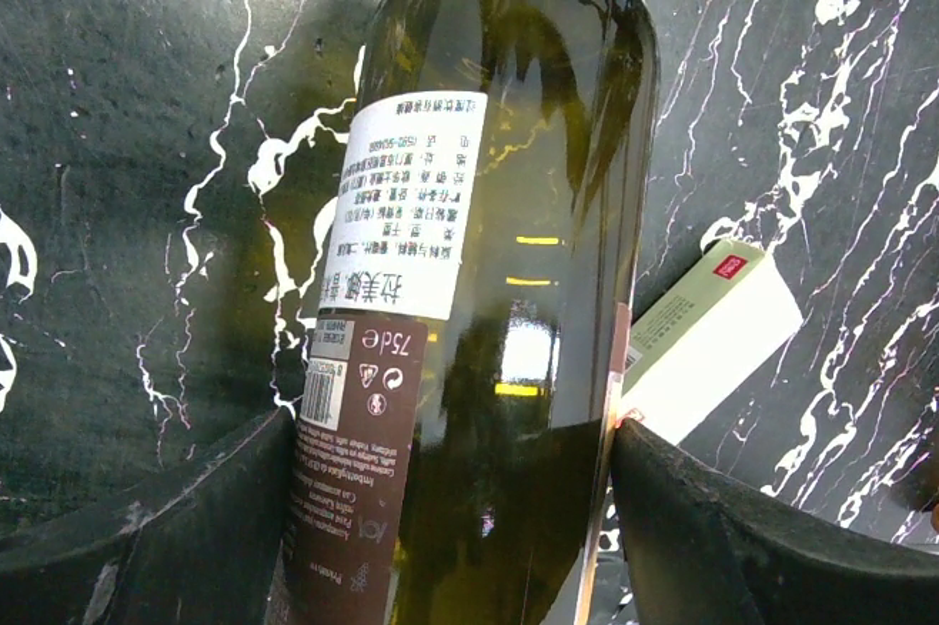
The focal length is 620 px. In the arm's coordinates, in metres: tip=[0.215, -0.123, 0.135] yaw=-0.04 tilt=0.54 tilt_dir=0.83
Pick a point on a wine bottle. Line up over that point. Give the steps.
Wine bottle: at (468, 350)
Going straight down, the gripper lands at: (449, 421)
Offset right in the image ≈ -0.006 m (as if seen from straight overhead; perspective puts the point's pixel right of the landing spot)
Offset up in the image ≈ 0.033 m
Image right, in the arm's axes = (cos(yaw), sin(yaw)) = (cos(-0.04), sin(-0.04)) = (0.999, -0.040)
Image up, in the arm's axes = (-sin(yaw), cos(yaw)) = (0.040, 0.999)
Move = offset right × image right + offset up × image up = -0.006 × (0.999, -0.040) + 0.033 × (0.040, 0.999) = (-0.005, 0.033) m
New position = tip + move = (0.215, -0.123) + (-0.005, 0.033) = (0.210, -0.090) m
Distance to move = √((-0.005)² + 0.033²) = 0.033 m
Already lined up (within 0.02 m)? 0.033 ≥ 0.02, so no
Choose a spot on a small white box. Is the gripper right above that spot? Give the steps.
Small white box: at (721, 321)
Going straight down, the gripper lands at: (449, 421)
Offset right in the image ≈ 0.166 m
Offset up in the image ≈ -0.034 m (as if seen from straight overhead; perspective puts the point's pixel above the landing spot)
Image right, in the arm's axes = (cos(yaw), sin(yaw)) = (cos(-0.04), sin(-0.04)) = (0.999, -0.040)
Image up, in the arm's axes = (-sin(yaw), cos(yaw)) = (0.040, 0.999)
Move = offset right × image right + offset up × image up = 0.166 × (0.999, -0.040) + (-0.034) × (0.040, 0.999) = (0.164, -0.041) m
New position = tip + move = (0.215, -0.123) + (0.164, -0.041) = (0.379, -0.164) m
Distance to move = √(0.164² + (-0.041)²) = 0.169 m
Lined up (within 0.02 m)? 0.169 ≥ 0.02, so no
